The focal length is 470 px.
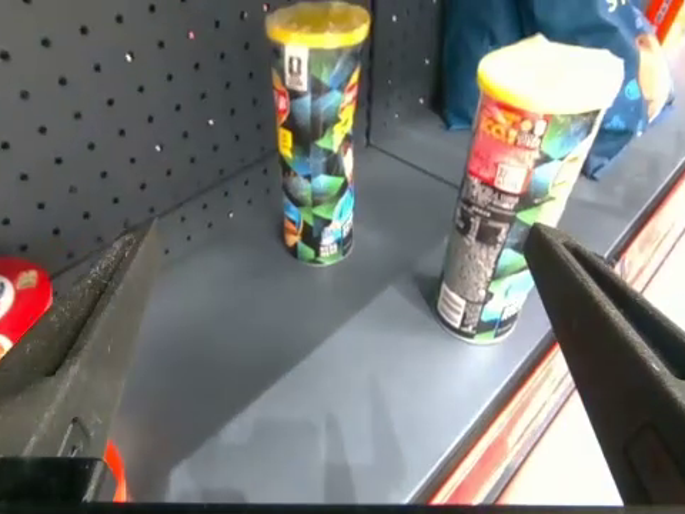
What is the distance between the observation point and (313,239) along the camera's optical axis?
16.18 inches

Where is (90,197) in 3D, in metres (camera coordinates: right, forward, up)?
(-0.190, 0.343, 0.045)

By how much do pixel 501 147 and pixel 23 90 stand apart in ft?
0.953

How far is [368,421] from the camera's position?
0.331m

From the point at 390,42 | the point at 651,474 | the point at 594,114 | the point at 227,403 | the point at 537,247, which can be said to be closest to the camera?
the point at 651,474

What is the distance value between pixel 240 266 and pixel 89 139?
0.550 ft

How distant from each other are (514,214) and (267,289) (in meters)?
0.216

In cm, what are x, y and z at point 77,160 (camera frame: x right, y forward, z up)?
(-18.9, 32.3, 6.9)

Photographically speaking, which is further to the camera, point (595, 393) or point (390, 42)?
point (390, 42)

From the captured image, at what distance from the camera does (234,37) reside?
1.217 ft

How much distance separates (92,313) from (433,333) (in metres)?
0.329

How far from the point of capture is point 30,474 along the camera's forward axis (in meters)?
0.061

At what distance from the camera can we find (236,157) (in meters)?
0.432

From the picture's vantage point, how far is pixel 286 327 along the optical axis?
38.5cm

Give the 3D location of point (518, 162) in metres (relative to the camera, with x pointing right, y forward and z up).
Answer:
(0.098, 0.268, 0.053)

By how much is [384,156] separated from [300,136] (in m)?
0.242

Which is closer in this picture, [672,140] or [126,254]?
[126,254]

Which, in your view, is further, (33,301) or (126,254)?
(33,301)

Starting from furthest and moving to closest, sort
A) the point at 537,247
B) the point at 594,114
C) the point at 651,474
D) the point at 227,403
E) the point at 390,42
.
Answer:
the point at 390,42 > the point at 227,403 > the point at 594,114 > the point at 537,247 > the point at 651,474

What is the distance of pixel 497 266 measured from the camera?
1.062 ft

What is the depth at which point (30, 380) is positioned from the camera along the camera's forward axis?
0.236ft

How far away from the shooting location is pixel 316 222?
0.396m

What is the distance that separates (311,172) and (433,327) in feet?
0.526
